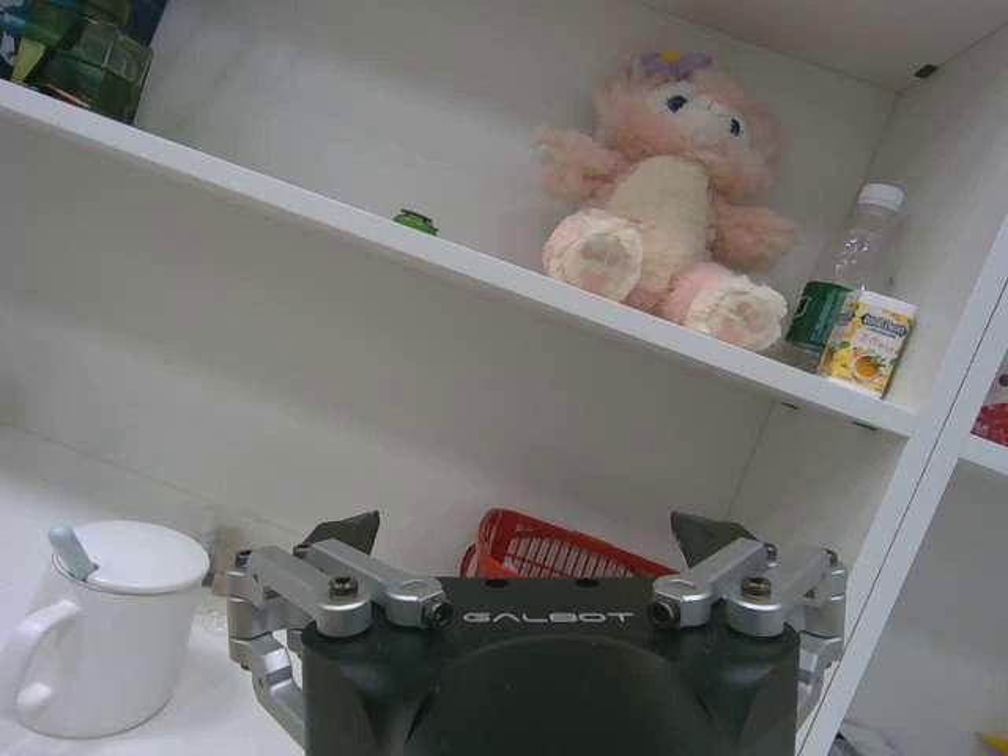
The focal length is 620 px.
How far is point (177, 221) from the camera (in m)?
0.678
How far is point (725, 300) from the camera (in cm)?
46.5
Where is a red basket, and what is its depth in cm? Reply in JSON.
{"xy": [520, 544], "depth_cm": 67.7}
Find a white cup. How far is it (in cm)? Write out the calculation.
Position in the image: (92, 662)
Edges: (34, 612), (185, 651)
Span in pixels = sqrt((185 - 34)^2 + (651 - 612)^2) = 156 px
Physical span ≈ 9.1 cm
Depth = focal length * physical span / span in pixels = 620 * 9.1 / 156 = 36.2 cm
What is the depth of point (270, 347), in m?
0.686
